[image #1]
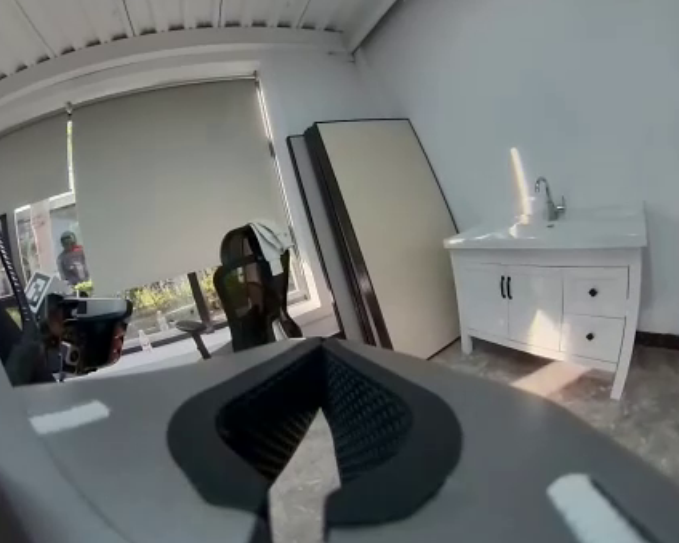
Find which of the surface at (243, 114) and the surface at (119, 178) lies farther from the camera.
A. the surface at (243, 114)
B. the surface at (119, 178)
A
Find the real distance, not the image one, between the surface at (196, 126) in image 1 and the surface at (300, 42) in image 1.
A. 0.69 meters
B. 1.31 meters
B
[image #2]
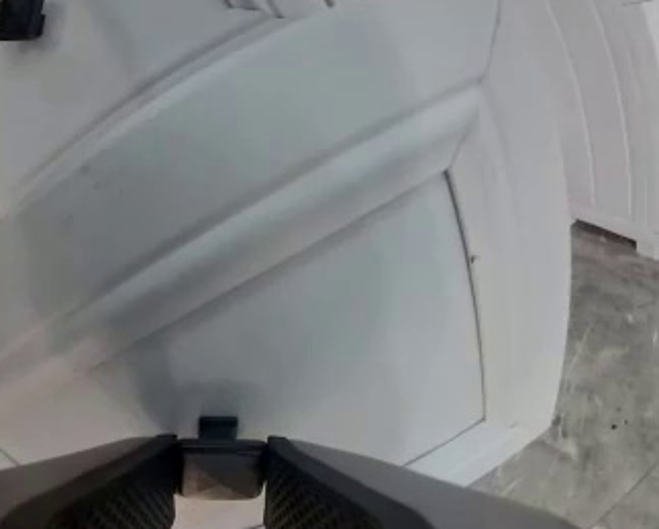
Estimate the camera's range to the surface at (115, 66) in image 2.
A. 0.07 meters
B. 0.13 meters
B
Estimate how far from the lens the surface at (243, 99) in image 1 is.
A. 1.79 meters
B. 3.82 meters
A
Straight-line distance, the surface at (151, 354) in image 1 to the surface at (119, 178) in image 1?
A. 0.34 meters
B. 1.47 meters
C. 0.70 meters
B
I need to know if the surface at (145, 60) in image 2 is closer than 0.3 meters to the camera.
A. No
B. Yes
B
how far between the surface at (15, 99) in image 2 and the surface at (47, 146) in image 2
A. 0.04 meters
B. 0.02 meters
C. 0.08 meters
A
